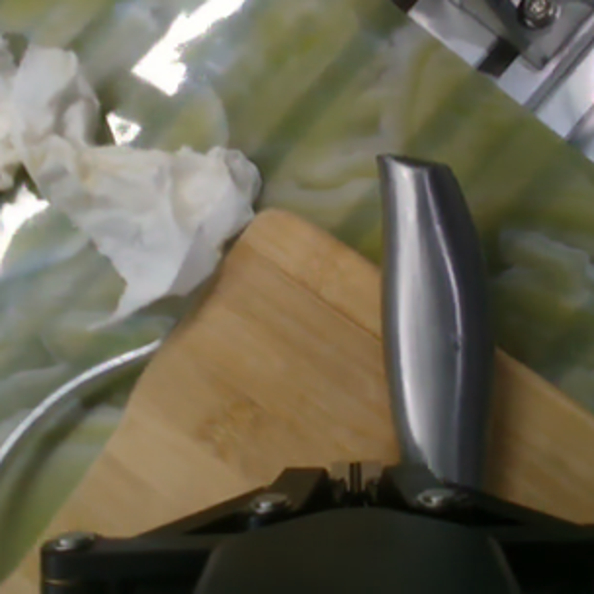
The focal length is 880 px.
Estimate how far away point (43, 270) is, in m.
0.312
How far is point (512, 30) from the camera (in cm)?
29.2
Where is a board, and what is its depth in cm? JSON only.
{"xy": [258, 399], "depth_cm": 27.9}
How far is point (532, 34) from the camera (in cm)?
29.4
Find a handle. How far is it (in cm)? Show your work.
Location: (436, 323)
Edges: (383, 322), (489, 319)
Size in the image = sqrt((489 - 383)^2 + (322 - 319)^2) = 106 px
Real size ≈ 3.1 cm
Distance from the camera = focal length * real size / size in the image = 880 * 3.1 / 106 = 25.7 cm
